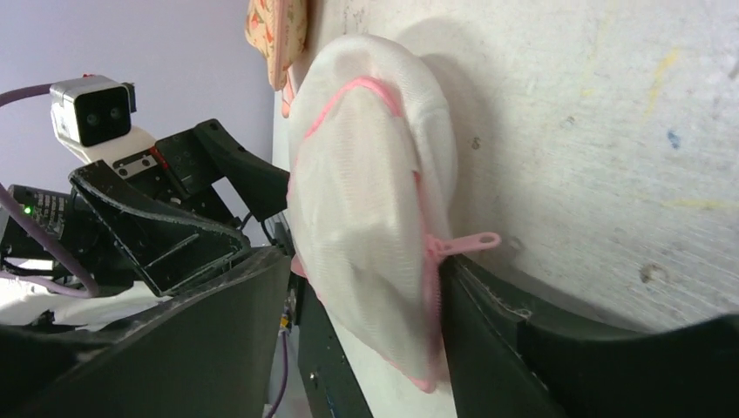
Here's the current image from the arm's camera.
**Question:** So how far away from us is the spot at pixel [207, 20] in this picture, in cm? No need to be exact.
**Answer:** ~66 centimeters

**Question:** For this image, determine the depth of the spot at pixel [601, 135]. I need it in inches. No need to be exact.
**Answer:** ~4 inches

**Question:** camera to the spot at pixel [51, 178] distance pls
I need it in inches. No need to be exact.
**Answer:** ~26 inches

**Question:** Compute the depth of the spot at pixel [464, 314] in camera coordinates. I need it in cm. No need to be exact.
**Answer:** ~11 centimeters

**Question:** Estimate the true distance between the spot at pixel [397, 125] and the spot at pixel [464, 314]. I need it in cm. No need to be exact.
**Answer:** ~7 centimeters

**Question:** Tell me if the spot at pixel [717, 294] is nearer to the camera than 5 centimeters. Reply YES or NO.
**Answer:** NO

